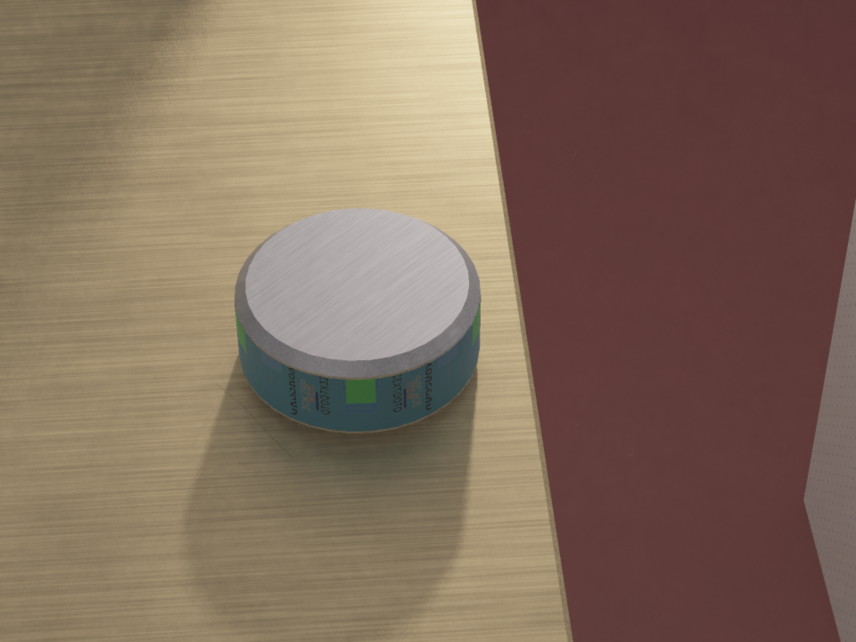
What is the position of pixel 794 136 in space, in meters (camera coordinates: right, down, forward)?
(0.361, -0.181, 2.167)

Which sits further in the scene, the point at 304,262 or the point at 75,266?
the point at 75,266

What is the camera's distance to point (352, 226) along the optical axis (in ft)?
2.56

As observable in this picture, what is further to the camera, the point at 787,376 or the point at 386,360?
the point at 787,376

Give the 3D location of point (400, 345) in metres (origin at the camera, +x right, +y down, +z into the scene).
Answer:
(-0.009, 0.008, 0.735)

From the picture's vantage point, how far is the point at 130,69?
2.959 feet

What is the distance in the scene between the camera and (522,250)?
2049mm

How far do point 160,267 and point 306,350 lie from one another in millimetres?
105

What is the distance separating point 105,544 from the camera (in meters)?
0.72

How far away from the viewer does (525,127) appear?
2.18 m

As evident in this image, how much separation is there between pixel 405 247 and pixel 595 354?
119.1 centimetres

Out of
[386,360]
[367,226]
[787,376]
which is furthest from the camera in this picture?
[787,376]

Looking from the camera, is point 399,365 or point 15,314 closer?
point 399,365

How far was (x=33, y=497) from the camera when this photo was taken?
0.73 meters

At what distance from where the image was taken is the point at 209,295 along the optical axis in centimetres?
80.4

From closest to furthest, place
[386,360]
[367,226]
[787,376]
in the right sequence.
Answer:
[386,360] < [367,226] < [787,376]

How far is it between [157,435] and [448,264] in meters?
0.12

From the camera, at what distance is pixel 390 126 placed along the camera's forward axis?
34.43 inches

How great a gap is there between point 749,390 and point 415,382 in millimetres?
1212

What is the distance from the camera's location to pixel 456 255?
76.7 centimetres

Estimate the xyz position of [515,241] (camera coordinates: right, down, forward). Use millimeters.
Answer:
(82, -75, 2058)

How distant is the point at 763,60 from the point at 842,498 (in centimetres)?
69.7

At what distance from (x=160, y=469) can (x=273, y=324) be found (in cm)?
6.2
